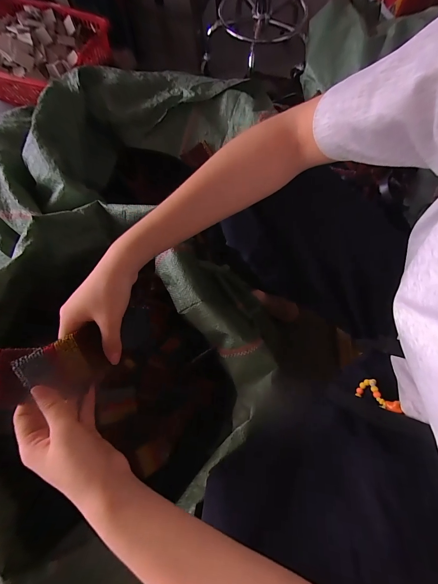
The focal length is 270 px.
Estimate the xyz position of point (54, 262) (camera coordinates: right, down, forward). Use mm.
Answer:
(-308, -55, 502)

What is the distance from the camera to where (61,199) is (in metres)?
0.58

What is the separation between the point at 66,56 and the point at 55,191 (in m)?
0.73

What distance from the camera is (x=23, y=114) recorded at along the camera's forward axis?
28.53 inches

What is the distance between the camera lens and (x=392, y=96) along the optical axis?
0.19 meters

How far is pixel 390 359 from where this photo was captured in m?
0.37

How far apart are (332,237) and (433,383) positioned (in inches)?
7.71

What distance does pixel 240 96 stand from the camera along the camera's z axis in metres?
0.75

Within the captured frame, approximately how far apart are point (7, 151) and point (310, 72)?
35.06 inches

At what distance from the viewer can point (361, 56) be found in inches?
32.75

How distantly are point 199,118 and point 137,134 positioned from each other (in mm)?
182

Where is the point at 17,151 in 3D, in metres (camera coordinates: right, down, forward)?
(-0.467, -0.326, 0.623)

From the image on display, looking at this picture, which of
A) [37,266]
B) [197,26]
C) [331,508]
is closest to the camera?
[331,508]

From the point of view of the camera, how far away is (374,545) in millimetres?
257

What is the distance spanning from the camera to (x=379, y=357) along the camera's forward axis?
1.269 feet

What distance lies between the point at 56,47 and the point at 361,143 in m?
1.21

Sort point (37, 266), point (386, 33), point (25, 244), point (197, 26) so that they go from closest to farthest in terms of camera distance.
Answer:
point (25, 244), point (37, 266), point (386, 33), point (197, 26)

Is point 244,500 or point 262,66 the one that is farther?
point 262,66

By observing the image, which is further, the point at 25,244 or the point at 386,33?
the point at 386,33

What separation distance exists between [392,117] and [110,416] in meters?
0.49

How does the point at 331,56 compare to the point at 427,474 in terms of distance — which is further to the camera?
the point at 331,56

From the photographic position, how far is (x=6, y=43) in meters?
0.89

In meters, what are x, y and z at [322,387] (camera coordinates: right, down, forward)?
(0.164, 0.152, 0.427)
